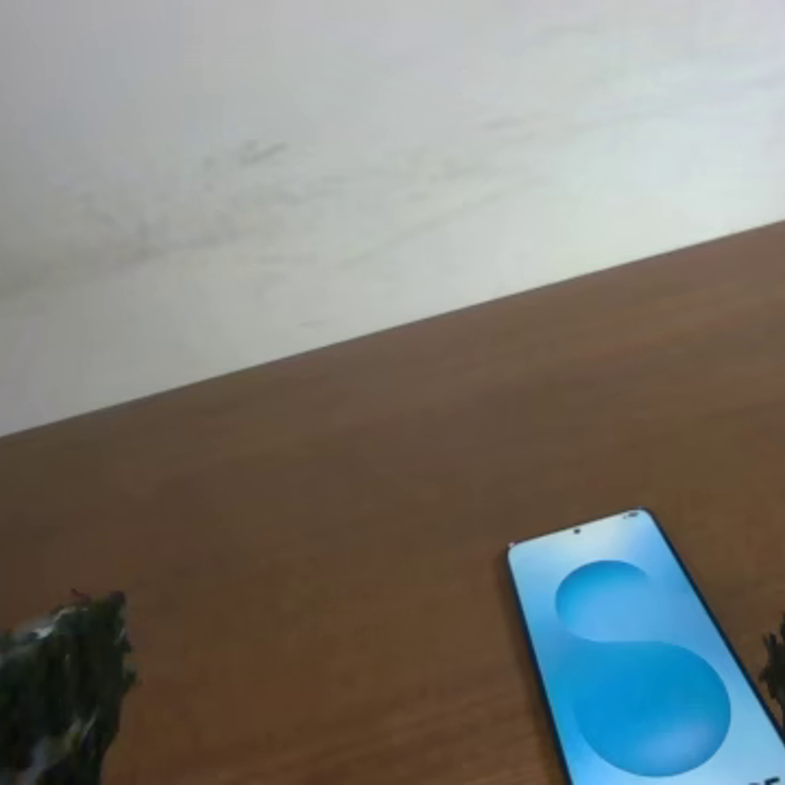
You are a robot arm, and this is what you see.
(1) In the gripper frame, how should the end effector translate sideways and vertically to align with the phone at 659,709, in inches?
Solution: Right 2.9 inches; down 5.9 inches
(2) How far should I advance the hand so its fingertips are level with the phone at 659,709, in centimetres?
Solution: 11.4 centimetres
